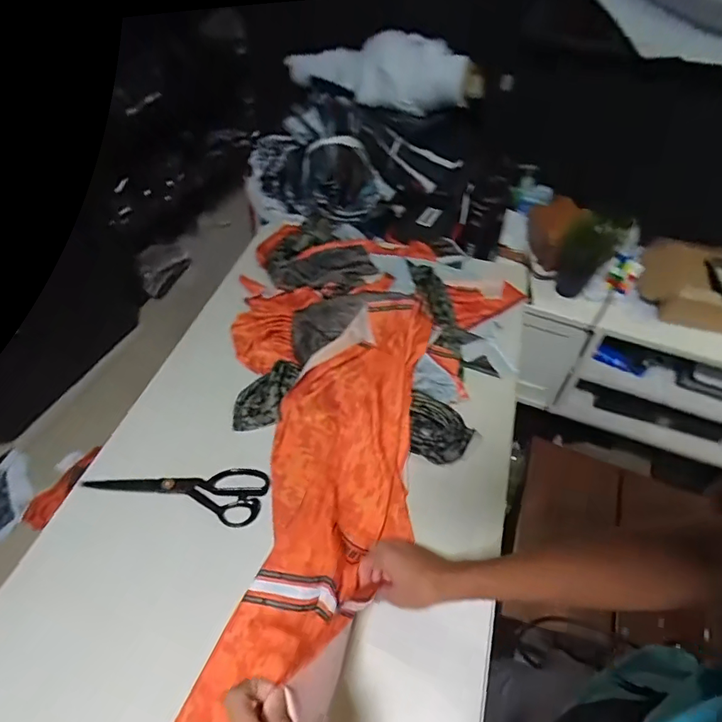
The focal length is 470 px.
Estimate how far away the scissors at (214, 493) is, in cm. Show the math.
Opposite edges: (81, 485), (270, 485)
Physical size parallel to the image plane ≈ 26.8 cm
Apparent size = 270 − 81 = 189 px
Distance = focal length × physical size ÷ apparent size = 470 × 26.8 ÷ 189 = 66.6 cm
